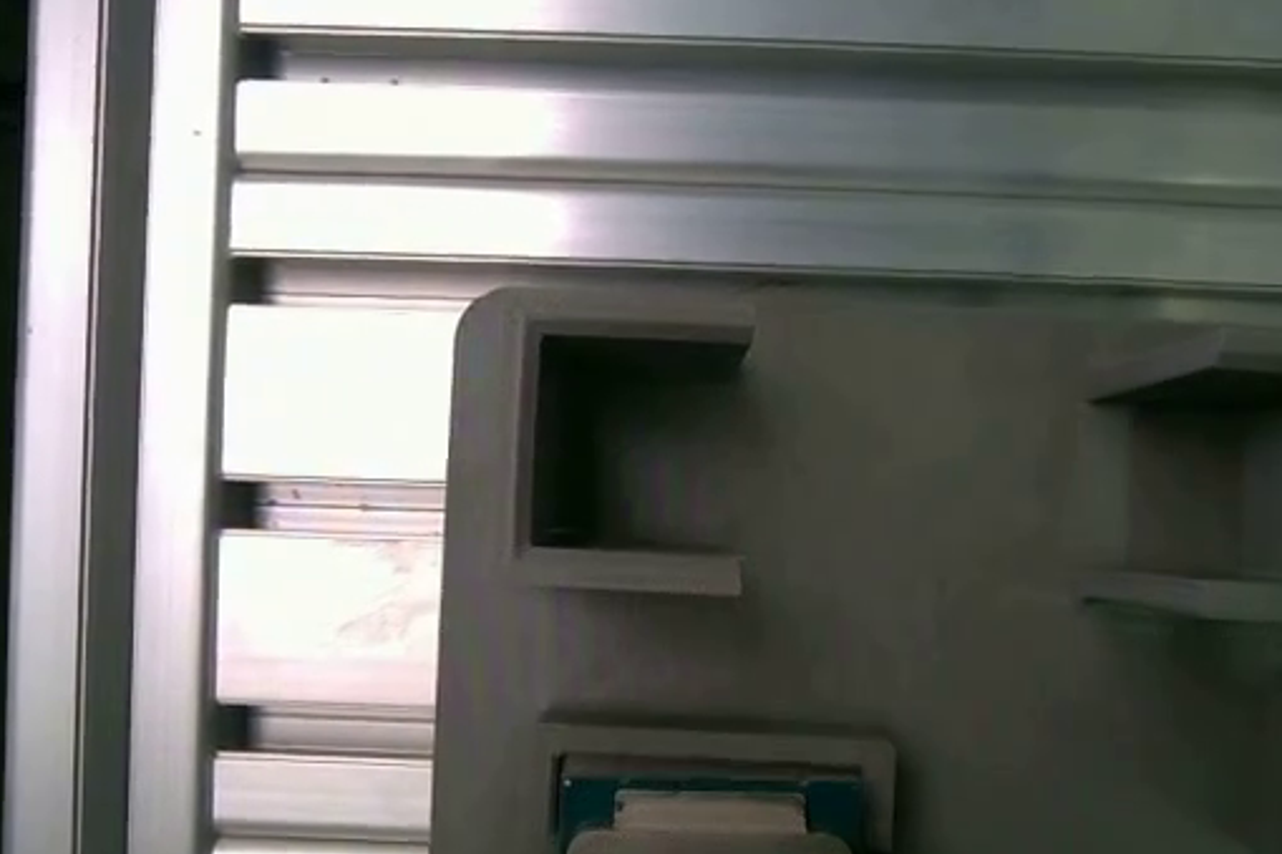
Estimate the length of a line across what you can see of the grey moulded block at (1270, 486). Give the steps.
Real size ≈ 3.8 cm
Opposite edges: (1266, 621), (1276, 334)
Size in pixels = √((1276 - 1266)² + (621 - 334)²) = 287 px
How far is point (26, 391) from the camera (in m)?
0.177
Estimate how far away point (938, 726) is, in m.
0.169
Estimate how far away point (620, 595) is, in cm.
17.0
